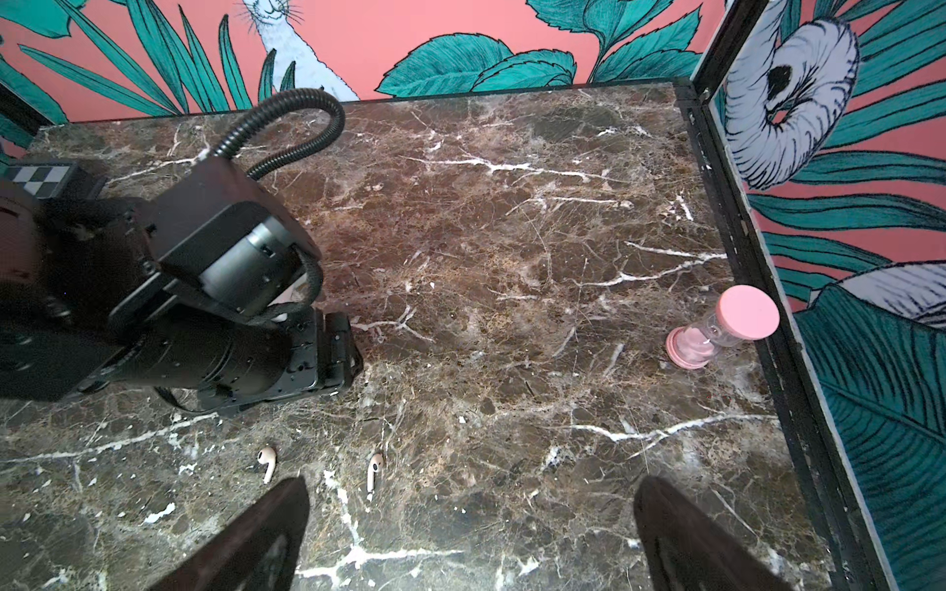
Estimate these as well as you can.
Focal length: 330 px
**Question:** Along the line the hand is pointing, how far ahead of the fingertips does the pink hourglass lie? In cm, please. Reply in plain English.
**Answer:** Looks like 17.2cm.

**Question:** Need to know: does aligning with the pink hourglass require a leftward move of the jaws? Yes or no?
**Answer:** no

